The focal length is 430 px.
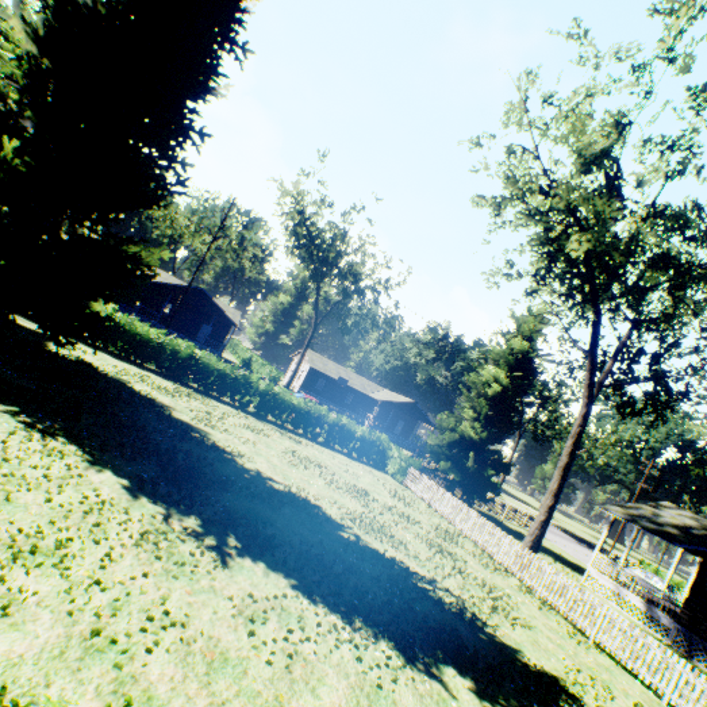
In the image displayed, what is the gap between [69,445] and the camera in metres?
10.0

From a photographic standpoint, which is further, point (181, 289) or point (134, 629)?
point (181, 289)

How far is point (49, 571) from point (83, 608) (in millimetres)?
872

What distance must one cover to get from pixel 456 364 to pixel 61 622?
76836 mm

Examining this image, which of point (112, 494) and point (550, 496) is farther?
point (550, 496)

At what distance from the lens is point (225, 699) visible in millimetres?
5095

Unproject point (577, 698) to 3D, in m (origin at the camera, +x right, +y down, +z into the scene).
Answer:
(5.21, 8.02, 9.50)

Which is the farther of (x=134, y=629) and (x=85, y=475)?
(x=85, y=475)

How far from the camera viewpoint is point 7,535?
615cm

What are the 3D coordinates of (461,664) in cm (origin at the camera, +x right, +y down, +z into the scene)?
(221, 637, 846)

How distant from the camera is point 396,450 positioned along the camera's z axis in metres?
29.3

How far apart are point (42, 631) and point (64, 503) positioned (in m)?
3.18

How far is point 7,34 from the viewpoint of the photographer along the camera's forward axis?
107ft

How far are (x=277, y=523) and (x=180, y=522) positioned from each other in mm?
3056

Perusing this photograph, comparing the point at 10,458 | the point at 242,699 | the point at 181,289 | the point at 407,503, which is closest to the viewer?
the point at 242,699

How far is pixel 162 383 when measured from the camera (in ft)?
73.6

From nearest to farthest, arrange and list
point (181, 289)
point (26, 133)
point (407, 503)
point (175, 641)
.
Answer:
point (175, 641)
point (26, 133)
point (407, 503)
point (181, 289)

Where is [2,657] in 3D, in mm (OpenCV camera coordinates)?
(-3593, 3125, 4370)

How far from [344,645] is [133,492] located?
535 centimetres

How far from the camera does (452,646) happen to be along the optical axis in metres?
9.14

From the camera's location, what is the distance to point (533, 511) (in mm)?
63191

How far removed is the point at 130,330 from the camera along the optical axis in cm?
2419

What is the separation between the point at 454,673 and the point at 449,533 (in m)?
12.3
